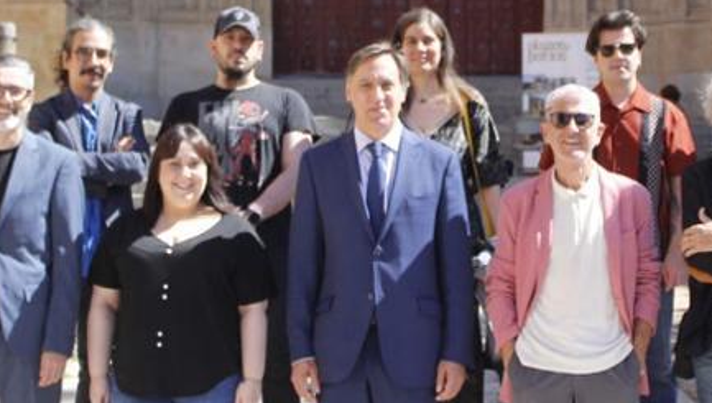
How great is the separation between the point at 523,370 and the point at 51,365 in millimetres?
1717

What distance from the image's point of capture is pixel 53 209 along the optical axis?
6123 millimetres

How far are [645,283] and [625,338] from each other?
21 cm

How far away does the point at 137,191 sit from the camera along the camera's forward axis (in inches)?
739

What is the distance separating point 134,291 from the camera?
587cm

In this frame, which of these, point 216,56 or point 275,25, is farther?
point 275,25

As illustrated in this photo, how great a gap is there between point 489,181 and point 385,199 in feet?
2.82

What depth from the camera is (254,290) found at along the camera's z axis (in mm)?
5922

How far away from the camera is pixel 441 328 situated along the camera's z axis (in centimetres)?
582

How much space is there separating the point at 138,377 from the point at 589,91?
6.21 feet

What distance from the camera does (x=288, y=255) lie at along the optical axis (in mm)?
6111

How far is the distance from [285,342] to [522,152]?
12636mm

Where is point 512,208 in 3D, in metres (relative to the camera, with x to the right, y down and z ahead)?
(0.56, 0.02, 5.79)

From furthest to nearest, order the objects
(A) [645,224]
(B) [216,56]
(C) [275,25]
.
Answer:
(C) [275,25] → (B) [216,56] → (A) [645,224]

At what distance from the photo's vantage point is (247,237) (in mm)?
5959

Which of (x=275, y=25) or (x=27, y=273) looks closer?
(x=27, y=273)

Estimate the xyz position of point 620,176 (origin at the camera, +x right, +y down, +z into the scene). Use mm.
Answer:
(962, -91, 5857)

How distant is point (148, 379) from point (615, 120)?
2085mm

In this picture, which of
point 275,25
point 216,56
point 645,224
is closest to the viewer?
point 645,224

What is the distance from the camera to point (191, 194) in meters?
5.91

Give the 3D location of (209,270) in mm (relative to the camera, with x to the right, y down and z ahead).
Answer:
(-522, 248, 5854)

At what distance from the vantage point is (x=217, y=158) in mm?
6585

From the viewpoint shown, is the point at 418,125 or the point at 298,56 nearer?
the point at 418,125
